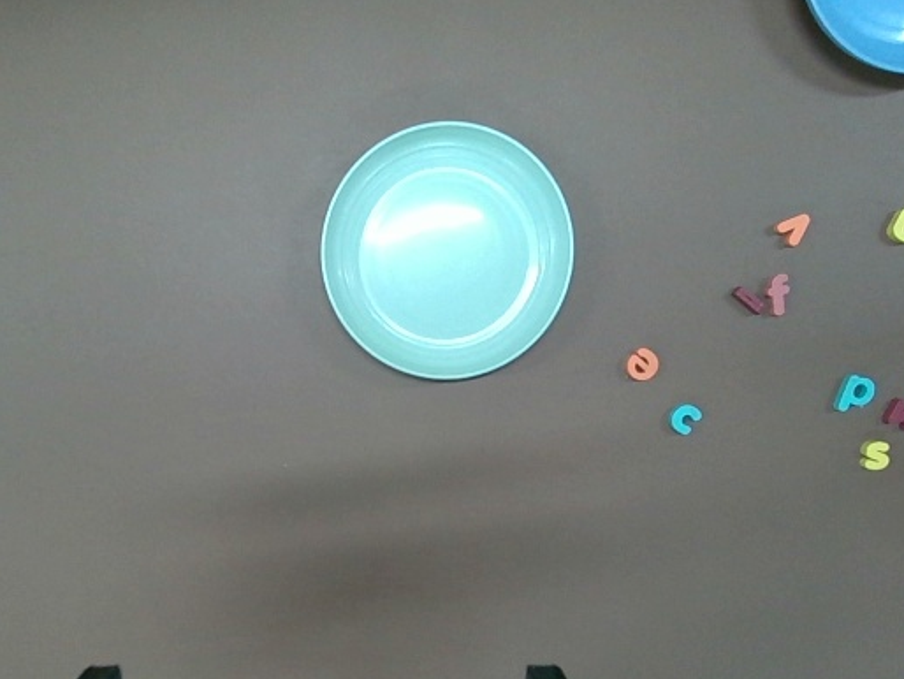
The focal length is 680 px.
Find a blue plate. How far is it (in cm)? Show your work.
Pixel: (447, 247)
Endpoints: (447, 122), (447, 379)
Size in the image = 379 - 122 = 257 px
Real size: about 19.9 cm
Distance = focal length * real size / size in the image = 680 * 19.9 / 257 = 52.7 cm
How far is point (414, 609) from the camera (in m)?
0.604
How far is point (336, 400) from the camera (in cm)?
57.8
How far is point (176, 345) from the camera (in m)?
0.575
